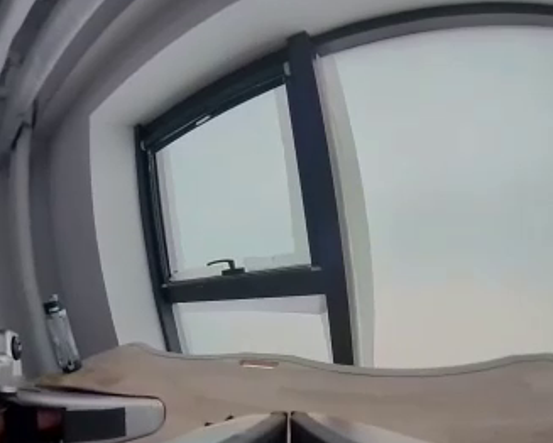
- From where the camera stands, is the surface at (188, 303) or the surface at (472, 421) closer?
- The surface at (472, 421).
- How far into the scene is the surface at (410, 224), counting from the camera?
- 31.1 in.
- Could you estimate how far the surface at (127, 163) is from the camera?
- 49.1 in.
- what's the gap in depth from the surface at (281, 109) to the surface at (164, 306)
- 7.8 in.
- How much is the distance from the surface at (472, 421) to the surface at (281, 109)?
- 42.7 in.
- So how far away from us is the surface at (374, 252) in this picture?
- 33.0 in.
- Any idea how far the surface at (410, 224) is from the surface at (374, 252)?
- 6.0 in.
